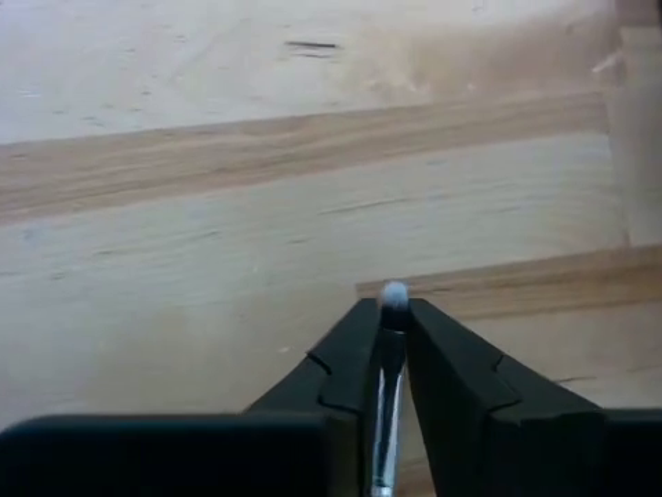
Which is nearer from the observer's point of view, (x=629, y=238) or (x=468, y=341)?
(x=468, y=341)

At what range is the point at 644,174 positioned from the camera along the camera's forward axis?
4.54 inches

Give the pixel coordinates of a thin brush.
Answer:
[389, 362]

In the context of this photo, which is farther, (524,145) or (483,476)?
(524,145)

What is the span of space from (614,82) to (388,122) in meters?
0.065

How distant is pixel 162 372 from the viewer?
4.18 inches

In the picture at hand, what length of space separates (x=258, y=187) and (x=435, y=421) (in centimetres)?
6.7

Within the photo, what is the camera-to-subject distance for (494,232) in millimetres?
112

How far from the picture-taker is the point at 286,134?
0.113 meters

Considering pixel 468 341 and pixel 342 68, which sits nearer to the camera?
pixel 468 341

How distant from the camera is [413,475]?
106 mm

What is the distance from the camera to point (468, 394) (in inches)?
2.63

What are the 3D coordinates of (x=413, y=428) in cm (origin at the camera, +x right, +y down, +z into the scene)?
(2.0, 4.3, 10.7)

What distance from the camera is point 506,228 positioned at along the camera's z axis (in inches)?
4.43

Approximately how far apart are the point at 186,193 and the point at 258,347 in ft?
0.133

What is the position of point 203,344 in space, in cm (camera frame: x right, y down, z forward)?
(-3.0, 2.2, 10.7)

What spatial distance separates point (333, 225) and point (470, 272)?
3.6 centimetres

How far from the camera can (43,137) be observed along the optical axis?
4.38 inches
